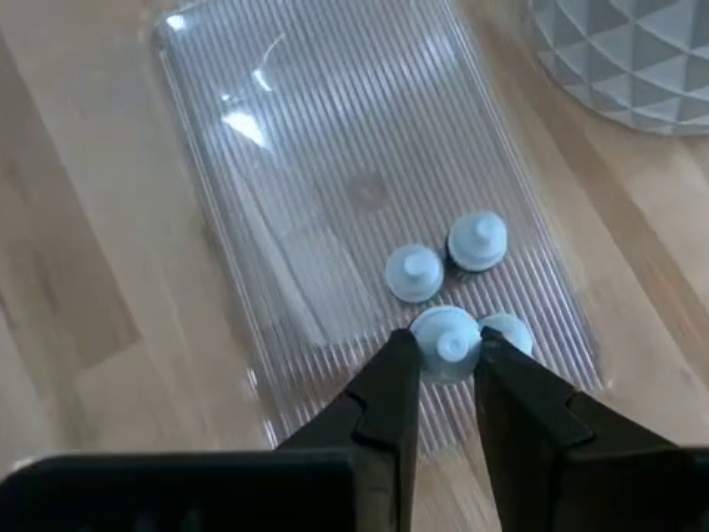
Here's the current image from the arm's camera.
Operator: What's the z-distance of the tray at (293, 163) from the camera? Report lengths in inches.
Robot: 7.6
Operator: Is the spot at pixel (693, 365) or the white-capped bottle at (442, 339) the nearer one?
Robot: white-capped bottle at (442, 339)
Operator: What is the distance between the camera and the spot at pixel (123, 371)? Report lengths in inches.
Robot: 7.4
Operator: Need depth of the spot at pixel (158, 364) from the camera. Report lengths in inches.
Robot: 7.4
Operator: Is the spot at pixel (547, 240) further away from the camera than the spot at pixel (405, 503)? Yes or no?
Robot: yes
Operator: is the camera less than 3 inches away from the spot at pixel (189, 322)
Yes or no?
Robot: no
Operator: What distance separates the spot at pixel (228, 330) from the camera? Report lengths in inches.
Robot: 7.3
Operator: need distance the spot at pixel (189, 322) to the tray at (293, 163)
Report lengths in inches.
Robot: 2.9
